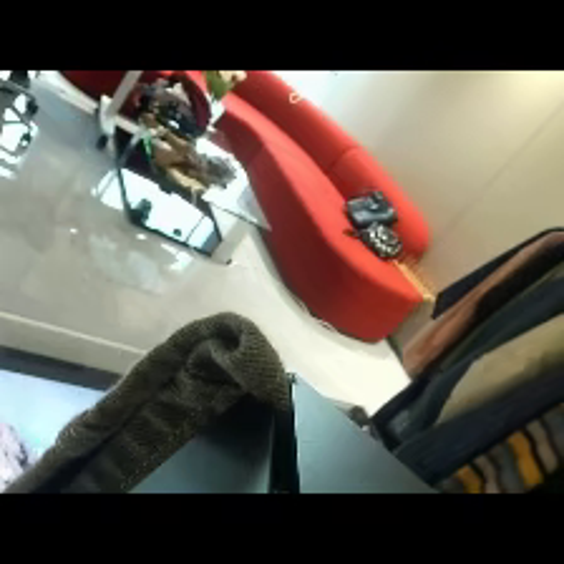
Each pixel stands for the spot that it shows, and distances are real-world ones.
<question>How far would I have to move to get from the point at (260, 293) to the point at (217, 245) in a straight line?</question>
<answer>Around 0.37 m</answer>
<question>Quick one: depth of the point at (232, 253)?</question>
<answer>Around 3.61 m</answer>
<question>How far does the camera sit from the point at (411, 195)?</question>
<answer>Around 4.48 m</answer>
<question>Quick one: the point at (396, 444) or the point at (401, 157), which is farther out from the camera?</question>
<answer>The point at (401, 157)</answer>
